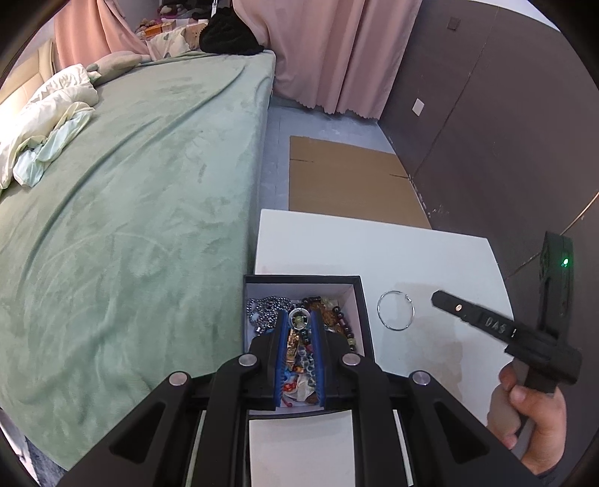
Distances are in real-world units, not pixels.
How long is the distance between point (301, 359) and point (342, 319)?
2.28 inches

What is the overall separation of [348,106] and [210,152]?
4.643 ft

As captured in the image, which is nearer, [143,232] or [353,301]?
[353,301]

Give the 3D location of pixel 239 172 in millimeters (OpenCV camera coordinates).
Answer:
(-99, -140, 355)

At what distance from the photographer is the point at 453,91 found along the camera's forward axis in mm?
700

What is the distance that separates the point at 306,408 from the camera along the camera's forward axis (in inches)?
6.43

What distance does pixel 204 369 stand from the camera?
196 millimetres

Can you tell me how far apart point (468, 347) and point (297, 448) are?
26.5cm

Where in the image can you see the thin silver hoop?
(396,310)

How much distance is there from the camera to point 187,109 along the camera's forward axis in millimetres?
441

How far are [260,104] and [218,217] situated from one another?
0.42 meters

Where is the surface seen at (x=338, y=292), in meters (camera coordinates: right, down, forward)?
(0.039, 0.036, 0.225)

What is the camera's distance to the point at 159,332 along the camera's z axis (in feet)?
0.67

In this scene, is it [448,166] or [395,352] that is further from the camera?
[448,166]

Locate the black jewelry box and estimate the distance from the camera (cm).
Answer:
(359, 301), 20.3 cm

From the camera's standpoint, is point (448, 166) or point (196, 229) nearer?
point (196, 229)

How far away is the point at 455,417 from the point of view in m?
0.04

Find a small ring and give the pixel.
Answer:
(300, 316)

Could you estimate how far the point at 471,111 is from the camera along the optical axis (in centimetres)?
63.5

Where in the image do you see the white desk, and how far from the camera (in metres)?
(430, 254), 0.320 metres

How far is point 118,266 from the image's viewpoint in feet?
0.74
